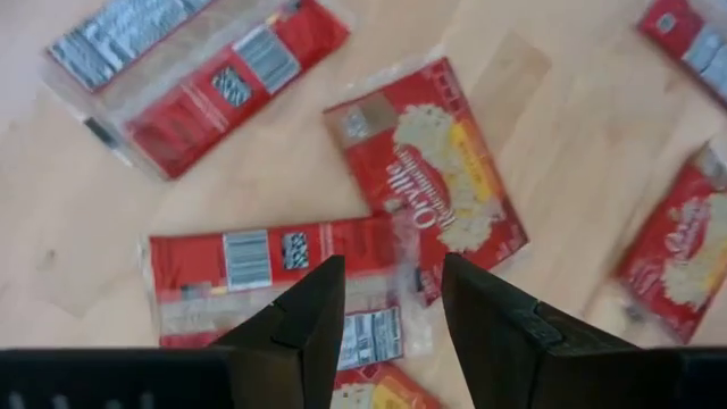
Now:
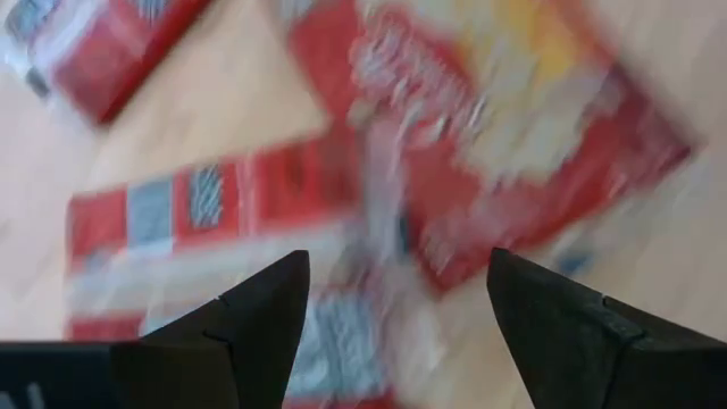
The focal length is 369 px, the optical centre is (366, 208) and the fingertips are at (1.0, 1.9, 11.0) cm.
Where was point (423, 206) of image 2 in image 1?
[425, 265]
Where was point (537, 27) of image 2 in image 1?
[480, 172]
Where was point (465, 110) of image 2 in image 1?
[445, 212]
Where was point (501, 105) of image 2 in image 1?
[461, 211]
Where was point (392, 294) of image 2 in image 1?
[406, 310]
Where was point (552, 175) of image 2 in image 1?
[479, 249]
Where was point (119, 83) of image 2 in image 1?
[194, 147]
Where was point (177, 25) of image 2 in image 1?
[251, 111]
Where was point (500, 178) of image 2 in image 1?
[457, 249]
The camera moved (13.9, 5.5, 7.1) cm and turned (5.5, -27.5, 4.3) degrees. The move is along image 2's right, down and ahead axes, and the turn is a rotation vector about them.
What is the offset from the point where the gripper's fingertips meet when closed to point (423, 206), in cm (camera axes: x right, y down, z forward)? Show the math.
Match in image 1: (425, 265)
Lens distortion: small
Without the rotation = (425, 265) rotated by (-5.5, 27.5, -4.3) degrees = (651, 307)
Shift in x = 651 − 423 = 228 px
Pixels from centre = 651 − 366 = 285 px
Depth = (focal length × move right − pixels from centre × move ahead) ÷ shift = (369 × 13.9 − 285 × 7.1) ÷ 228 = (5129.1 − 2023.5) ÷ 228 = 3105.6 ÷ 228 = 13.6 cm
Right of the camera = (x − centre x) × depth ÷ focal length = (423 − 366) × 13.6 ÷ 369 = 2.1 cm
Down from the camera = (y − centre y) × depth ÷ focal length = (206 − 208) × 13.6 ÷ 369 = -0.1 cm
From the fingertips = (right, down, depth) − fingertips = (2.1, -0.1, 13.6) − (1.0, 1.9, 11.0) = (1.1, -2.0, 2.6) cm
Would the fingertips close on that exact spot? no
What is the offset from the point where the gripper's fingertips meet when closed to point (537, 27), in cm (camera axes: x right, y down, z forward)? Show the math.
Match in image 1: (480, 172)
Lens distortion: small
Without the rotation = (480, 172) rotated by (-5.5, 27.5, -4.3) degrees = (725, 183)
Shift in x = 725 − 537 = 188 px
Pixels from centre = 725 − 366 = 359 px
Depth = (focal length × move right − pixels from centre × move ahead) ÷ shift = (369 × 13.9 − 359 × 7.1) ÷ 188 = (5129.1 − 2548.9) ÷ 188 = 2580.2 ÷ 188 = 13.7 cm
Right of the camera = (x − centre x) × depth ÷ focal length = (537 − 366) × 13.7 ÷ 369 = 6.3 cm
Down from the camera = (y − centre y) × depth ÷ focal length = (27 − 208) × 13.7 ÷ 369 = -6.7 cm
From the fingertips = (right, down, depth) − fingertips = (6.3, -6.7, 13.7) − (1.0, 1.9, 11.0) = (5.3, -8.6, 2.7) cm
Would the fingertips close on that exact spot? no
